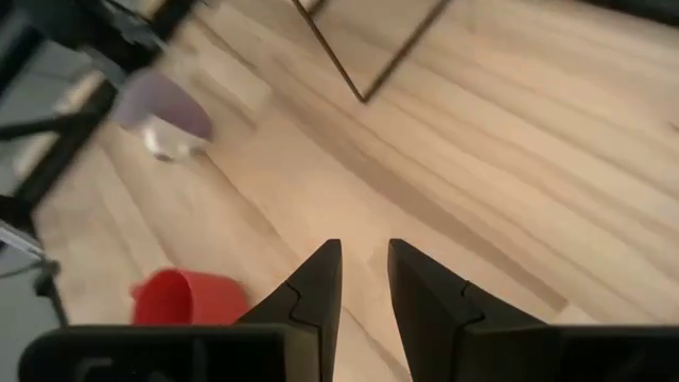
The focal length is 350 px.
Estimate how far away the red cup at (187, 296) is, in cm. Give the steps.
Actual size: about 11.0 cm
Edge pixels: (134, 297), (244, 296)
Apparent size = sqrt((244 - 134)^2 + (297 - 296)^2) = 110 px
Depth = focal length * actual size / apparent size = 350 * 11.0 / 110 = 35.0 cm
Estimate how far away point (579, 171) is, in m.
0.302
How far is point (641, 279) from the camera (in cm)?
26.4
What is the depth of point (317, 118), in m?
0.441
